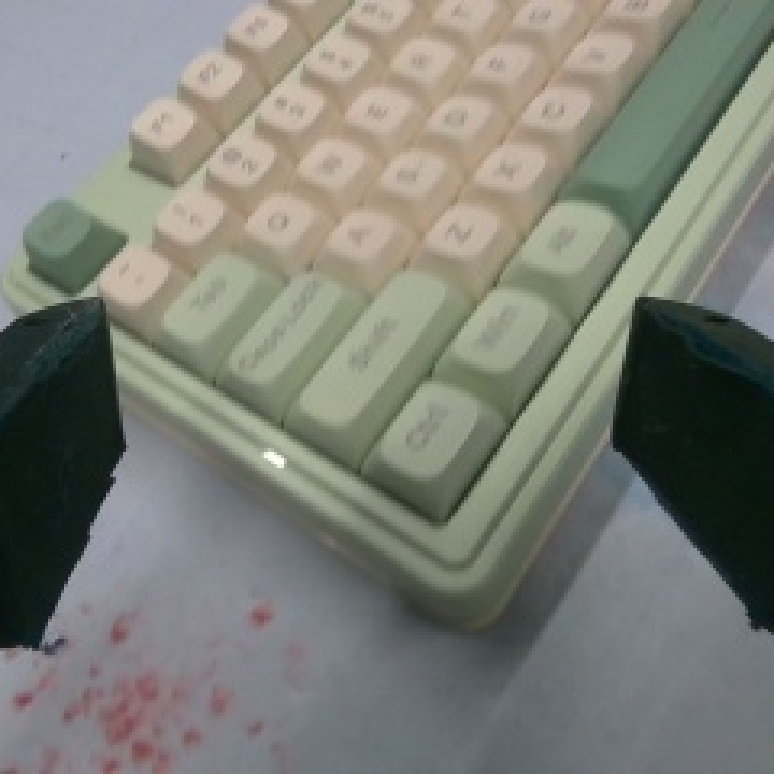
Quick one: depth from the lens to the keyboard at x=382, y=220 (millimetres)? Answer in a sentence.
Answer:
Seen from the camera, the keyboard at x=382, y=220 lies at a depth of 148 mm.
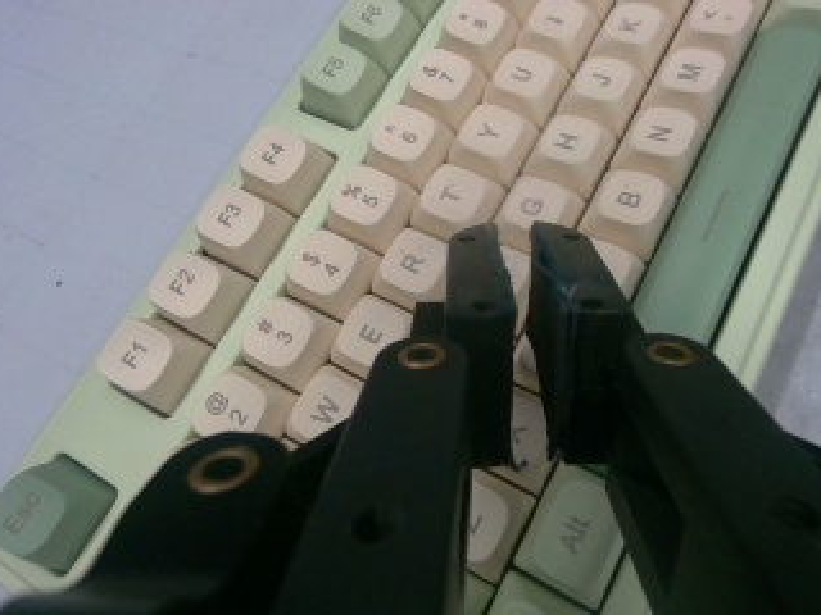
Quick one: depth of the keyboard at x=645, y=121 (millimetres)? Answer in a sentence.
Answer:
Seen from the camera, the keyboard at x=645, y=121 lies at a depth of 130 mm.
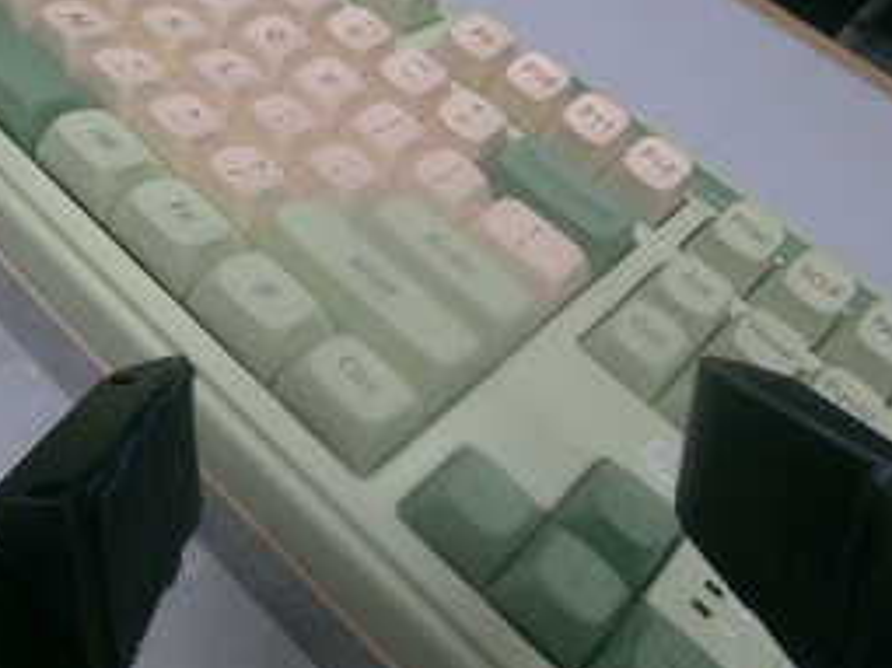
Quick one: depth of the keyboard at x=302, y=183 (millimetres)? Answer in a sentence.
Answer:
Seen from the camera, the keyboard at x=302, y=183 lies at a depth of 159 mm.
